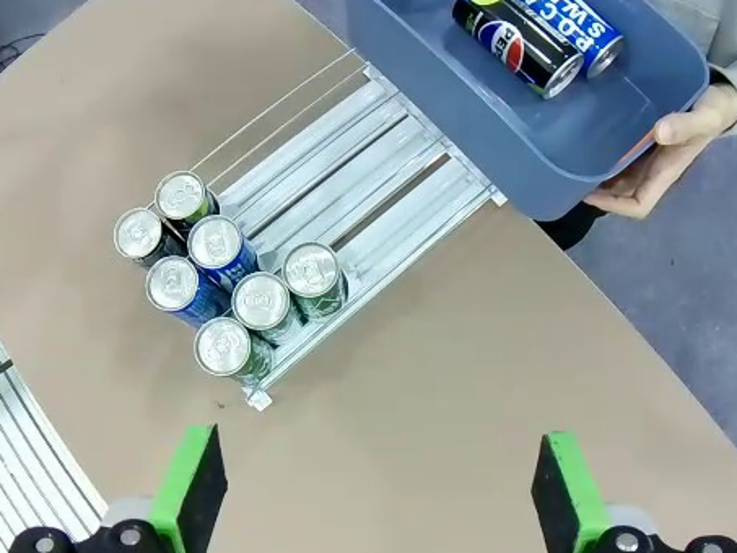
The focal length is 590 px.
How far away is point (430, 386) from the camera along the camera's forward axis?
630mm

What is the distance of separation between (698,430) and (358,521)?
1.368ft

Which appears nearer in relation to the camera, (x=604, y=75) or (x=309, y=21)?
(x=604, y=75)

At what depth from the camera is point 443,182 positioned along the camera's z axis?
679 millimetres

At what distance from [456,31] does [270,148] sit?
297 mm

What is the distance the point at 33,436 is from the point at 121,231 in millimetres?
422

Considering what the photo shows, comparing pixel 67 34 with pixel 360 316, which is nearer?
pixel 360 316

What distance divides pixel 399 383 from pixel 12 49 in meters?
1.982

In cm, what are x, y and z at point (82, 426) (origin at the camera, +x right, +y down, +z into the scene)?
(-34.0, 17.8, 62.2)

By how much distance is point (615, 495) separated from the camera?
0.595 m

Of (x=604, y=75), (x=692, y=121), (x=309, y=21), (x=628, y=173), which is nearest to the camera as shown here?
(x=692, y=121)

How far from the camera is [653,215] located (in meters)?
1.646

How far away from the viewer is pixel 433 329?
2.115 feet

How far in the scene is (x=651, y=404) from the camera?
0.620 meters

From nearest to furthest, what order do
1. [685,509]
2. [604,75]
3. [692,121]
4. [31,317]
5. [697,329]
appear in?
[692,121], [604,75], [685,509], [31,317], [697,329]

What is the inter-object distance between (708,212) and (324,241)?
151.5 cm

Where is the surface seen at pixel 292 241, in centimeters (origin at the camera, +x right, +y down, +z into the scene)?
(-8.8, -4.0, 66.6)

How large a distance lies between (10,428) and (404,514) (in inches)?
23.53

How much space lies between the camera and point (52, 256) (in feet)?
2.211

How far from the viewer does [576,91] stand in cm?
47.0

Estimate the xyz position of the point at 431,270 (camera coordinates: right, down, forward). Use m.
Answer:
(0.072, -0.006, 0.661)

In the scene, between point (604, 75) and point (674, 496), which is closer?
point (604, 75)

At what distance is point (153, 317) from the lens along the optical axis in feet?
2.142
